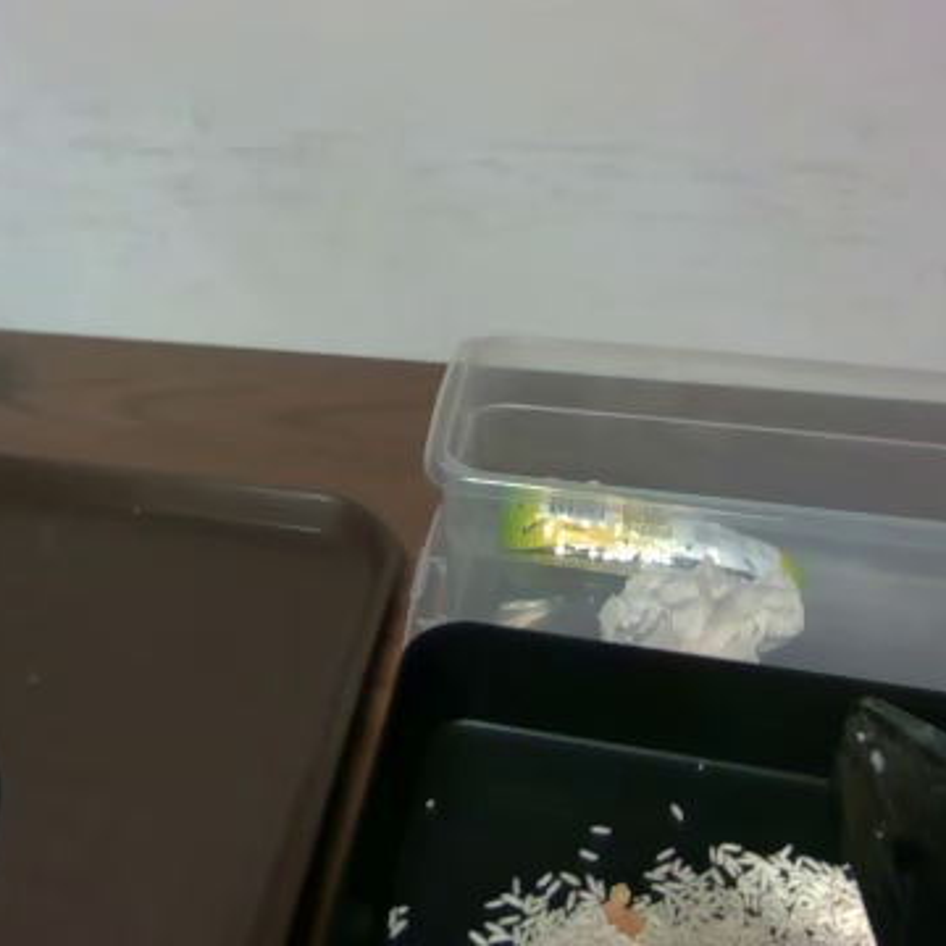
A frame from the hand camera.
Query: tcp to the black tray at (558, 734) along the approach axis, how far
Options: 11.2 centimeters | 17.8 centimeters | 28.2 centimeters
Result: 17.8 centimeters
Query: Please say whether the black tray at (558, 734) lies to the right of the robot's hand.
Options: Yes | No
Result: Yes
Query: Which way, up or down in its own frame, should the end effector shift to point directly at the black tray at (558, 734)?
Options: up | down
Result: down
